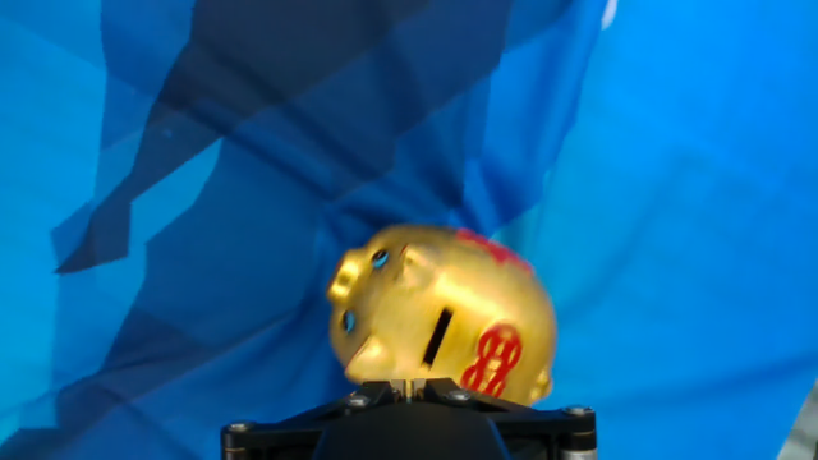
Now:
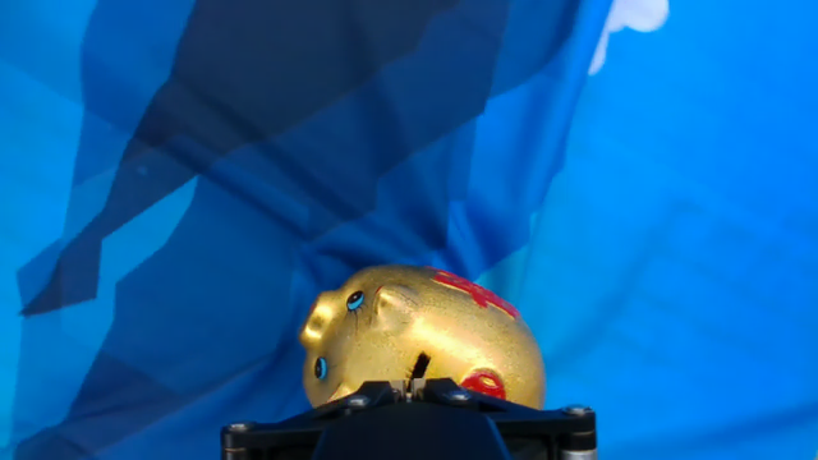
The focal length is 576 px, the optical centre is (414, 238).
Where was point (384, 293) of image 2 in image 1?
[409, 252]
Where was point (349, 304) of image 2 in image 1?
[374, 262]
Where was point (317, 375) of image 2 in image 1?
[344, 328]
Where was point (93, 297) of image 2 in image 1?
[125, 256]
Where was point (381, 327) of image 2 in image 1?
[406, 284]
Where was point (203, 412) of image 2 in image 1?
[235, 362]
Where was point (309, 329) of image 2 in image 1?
[337, 286]
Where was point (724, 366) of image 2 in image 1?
[725, 314]
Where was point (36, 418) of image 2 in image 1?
[77, 371]
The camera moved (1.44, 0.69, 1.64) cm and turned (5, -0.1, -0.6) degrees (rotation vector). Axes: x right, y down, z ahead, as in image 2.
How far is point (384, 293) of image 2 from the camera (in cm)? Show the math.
In image 1: (409, 252)
Lens distortion: small
Without the rotation = (409, 252) rotated by (-5, 0.1, 0.6) degrees = (410, 302)
Disparity in x = 410 - 384 = 26 px
Pixels from centre = 410 - 414 = -4 px
Depth = (focal length * move right - pixels from centre * move ahead) / disparity = (576 * 1.44 - (-4) * 1.64) / 26 = (829.44 - (-6.56)) / 26 = 836 / 26 = 32.2 cm
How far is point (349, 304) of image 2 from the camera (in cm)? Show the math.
In image 1: (374, 262)
Lens distortion: small
Without the rotation = (374, 262) rotated by (-5, 0.1, 0.6) degrees = (374, 312)
Disparity in x = 374 - 349 = 25 px
Pixels from centre = 374 - 414 = -40 px
Depth = (focal length * move right - pixels from centre * move ahead) / disparity = (576 * 1.44 - (-40) * 1.64) / 25 = (829.44 - (-65.6)) / 25 = 895.04 / 25 = 35.8 cm
